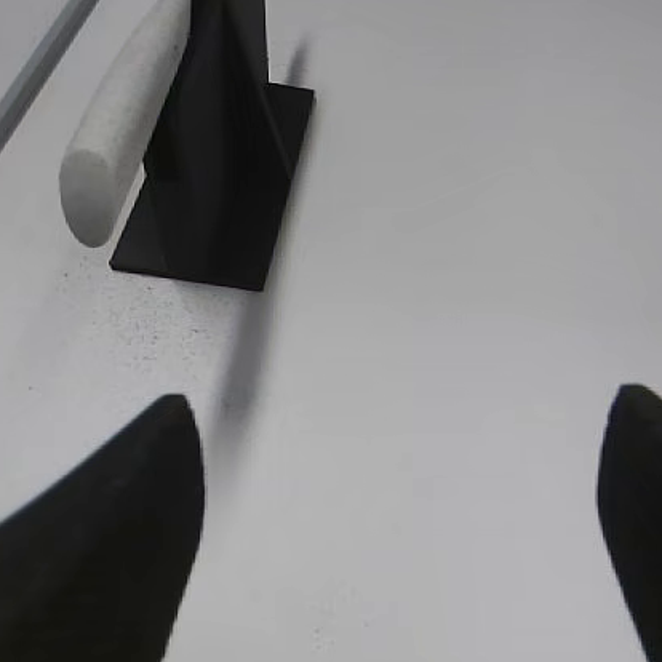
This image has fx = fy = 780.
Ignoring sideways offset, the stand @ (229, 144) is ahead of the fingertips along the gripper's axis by 0.299 m.
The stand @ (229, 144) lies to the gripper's left.
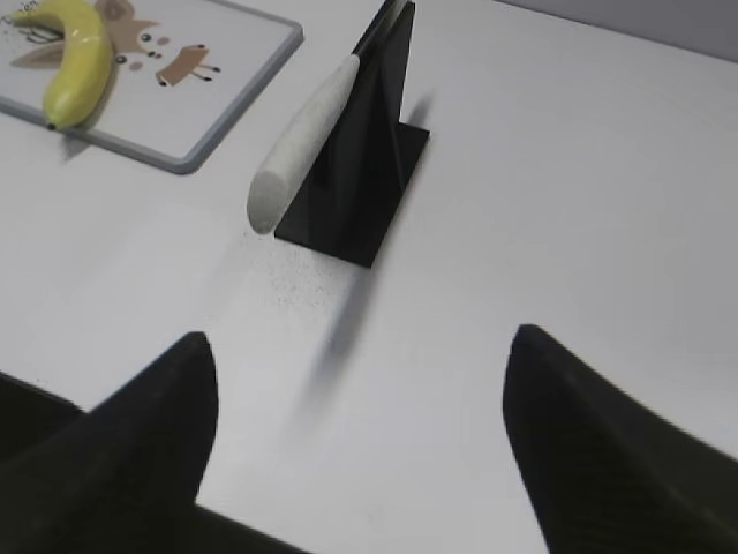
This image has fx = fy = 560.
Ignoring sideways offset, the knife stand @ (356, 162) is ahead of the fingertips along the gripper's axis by 0.281 m.
